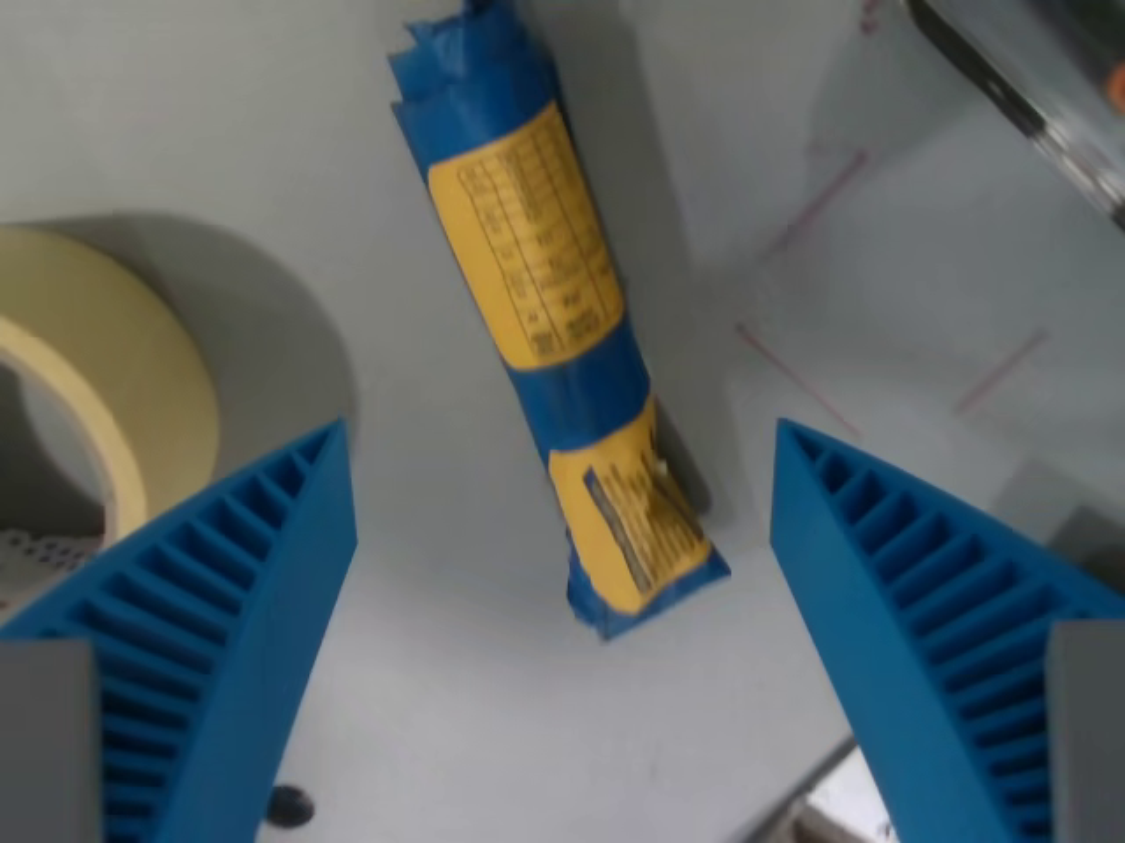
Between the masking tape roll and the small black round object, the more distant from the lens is the small black round object.
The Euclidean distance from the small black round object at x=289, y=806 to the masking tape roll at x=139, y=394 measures 16 centimetres.
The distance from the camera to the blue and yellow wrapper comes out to 21 centimetres.
